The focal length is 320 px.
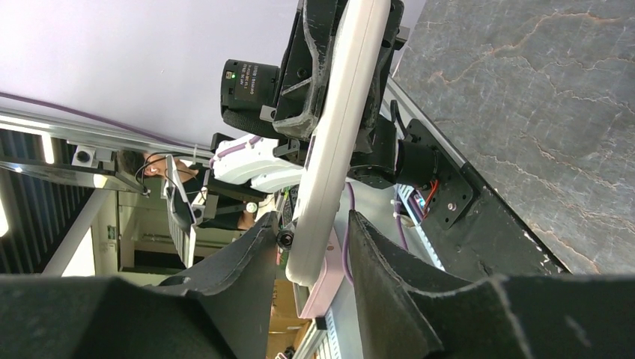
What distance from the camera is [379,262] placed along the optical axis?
0.282ft

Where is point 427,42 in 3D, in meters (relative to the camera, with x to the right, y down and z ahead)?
(0.189, -0.235, 0.548)

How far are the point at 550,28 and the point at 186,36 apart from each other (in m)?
0.568

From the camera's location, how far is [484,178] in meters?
0.384

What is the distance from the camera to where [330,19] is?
0.191 m

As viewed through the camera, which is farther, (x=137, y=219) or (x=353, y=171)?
(x=137, y=219)

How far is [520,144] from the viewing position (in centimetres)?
34.5

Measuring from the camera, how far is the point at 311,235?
0.142m

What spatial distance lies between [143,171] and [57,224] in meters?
4.018

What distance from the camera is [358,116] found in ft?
0.438

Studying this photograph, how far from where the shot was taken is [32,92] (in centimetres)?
62.8

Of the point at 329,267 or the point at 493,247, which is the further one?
the point at 329,267

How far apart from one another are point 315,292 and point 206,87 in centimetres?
49.4

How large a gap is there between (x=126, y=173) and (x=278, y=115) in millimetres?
642

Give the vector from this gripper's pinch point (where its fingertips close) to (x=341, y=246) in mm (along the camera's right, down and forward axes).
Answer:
(60, 134, 589)

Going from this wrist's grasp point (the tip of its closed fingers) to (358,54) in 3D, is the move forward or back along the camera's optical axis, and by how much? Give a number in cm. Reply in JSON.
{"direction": "back", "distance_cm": 2.0}

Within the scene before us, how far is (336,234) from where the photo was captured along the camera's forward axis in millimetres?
776

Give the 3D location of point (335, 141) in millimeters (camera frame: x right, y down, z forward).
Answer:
(8, -16, 135)

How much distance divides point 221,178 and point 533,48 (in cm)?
44.3

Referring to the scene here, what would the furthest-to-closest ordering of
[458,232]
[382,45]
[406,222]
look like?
[406,222] → [458,232] → [382,45]

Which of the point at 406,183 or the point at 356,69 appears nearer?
the point at 356,69

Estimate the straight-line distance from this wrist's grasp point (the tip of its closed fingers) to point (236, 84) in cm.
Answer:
18.2

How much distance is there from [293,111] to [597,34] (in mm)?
293

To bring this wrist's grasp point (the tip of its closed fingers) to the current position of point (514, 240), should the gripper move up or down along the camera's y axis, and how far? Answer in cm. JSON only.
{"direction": "down", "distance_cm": 4.5}

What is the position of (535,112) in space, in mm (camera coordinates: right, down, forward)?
(229, -70, 335)

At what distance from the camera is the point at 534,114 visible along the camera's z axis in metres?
0.334

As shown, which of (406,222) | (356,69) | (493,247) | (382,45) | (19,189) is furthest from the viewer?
(19,189)
